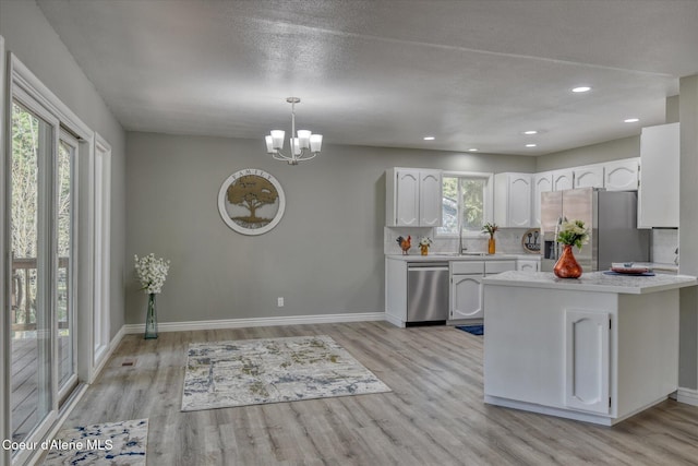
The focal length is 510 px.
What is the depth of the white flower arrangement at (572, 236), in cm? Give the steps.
Endpoints: (557, 234), (588, 234)
Real size ≈ 22.1 cm
Apparent size = 588 − 557 = 31 px
Distance from the camera = focal length × real size / apparent size = 510 × 22.1 / 31 = 363.6 cm
